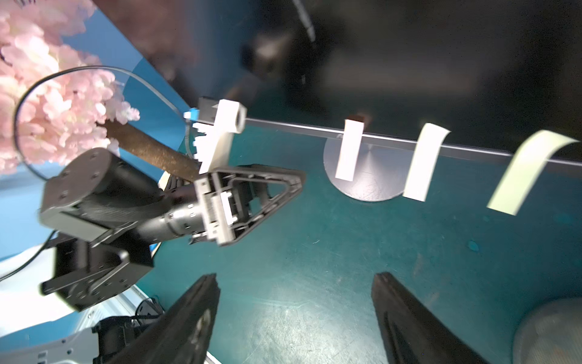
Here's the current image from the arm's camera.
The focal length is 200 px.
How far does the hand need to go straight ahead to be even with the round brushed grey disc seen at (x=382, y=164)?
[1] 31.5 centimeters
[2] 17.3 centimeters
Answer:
1
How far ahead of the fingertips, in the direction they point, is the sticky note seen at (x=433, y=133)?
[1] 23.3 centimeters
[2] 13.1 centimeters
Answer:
2
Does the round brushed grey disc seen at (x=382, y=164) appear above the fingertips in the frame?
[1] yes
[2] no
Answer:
1
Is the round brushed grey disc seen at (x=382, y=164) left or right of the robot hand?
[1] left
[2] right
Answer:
2
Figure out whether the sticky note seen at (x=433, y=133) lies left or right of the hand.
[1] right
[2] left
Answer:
1
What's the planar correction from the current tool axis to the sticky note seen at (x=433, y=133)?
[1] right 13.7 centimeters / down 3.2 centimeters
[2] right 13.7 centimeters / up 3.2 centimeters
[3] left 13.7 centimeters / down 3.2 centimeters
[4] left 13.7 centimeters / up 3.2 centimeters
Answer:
2
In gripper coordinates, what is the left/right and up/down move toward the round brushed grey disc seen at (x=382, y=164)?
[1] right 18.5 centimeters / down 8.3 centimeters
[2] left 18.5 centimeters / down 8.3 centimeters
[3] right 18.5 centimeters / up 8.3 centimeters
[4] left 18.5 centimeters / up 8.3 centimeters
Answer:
1
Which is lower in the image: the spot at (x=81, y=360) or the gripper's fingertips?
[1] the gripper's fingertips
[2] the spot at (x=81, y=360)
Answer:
2
